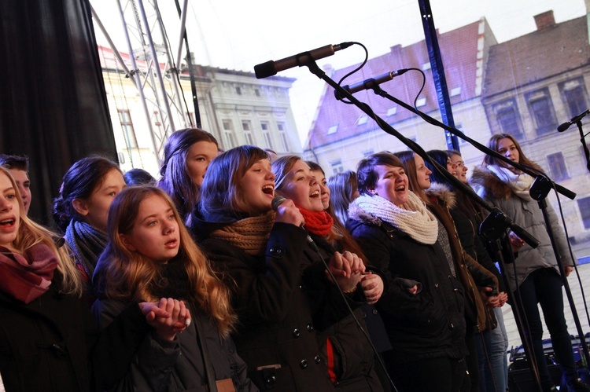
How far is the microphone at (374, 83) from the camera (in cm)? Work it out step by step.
Opposite edges: (335, 97), (406, 69)
Actual size across the view ≈ 34.7 cm
Size in pixels = sqrt((406 - 335)^2 + (97 - 69)^2) = 76 px
Focal length ≈ 640 px
Depth = focal length * actual size / size in pixels = 640 * 34.7 / 76 = 292.2 cm
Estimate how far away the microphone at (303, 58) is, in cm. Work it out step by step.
Opposite edges: (254, 73), (353, 43)
Actual size across the view ≈ 40.4 cm
Size in pixels = sqrt((353 - 254)^2 + (73 - 43)^2) = 103 px
Depth = focal length * actual size / size in pixels = 640 * 40.4 / 103 = 251.0 cm
